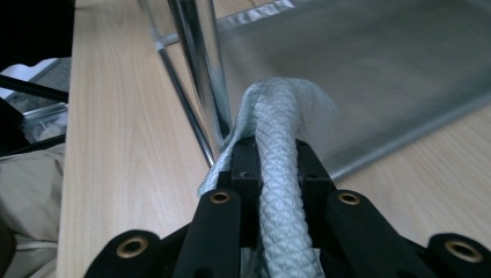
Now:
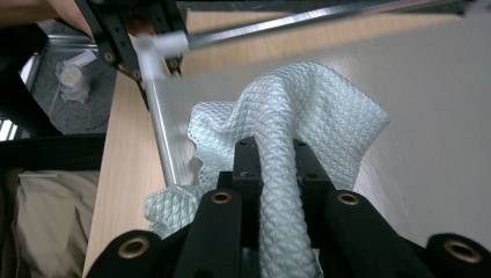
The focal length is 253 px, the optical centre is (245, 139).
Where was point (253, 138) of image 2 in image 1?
moved
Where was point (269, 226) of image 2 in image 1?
moved
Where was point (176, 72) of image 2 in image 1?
out of view
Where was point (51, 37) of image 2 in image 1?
[26, 114]
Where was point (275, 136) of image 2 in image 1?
moved
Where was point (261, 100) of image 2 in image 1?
moved
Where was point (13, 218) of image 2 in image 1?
out of view
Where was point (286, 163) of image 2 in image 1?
moved
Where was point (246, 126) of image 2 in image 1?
moved
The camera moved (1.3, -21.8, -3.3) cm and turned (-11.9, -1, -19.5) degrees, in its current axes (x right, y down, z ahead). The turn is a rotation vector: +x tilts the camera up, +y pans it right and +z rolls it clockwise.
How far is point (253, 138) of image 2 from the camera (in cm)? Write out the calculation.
In image 1: it moved, so can't triangulate
Estimated depth ~ 11.1 cm
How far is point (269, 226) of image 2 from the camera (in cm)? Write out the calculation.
In image 1: it moved, so can't triangulate
Estimated depth ~ 7.1 cm
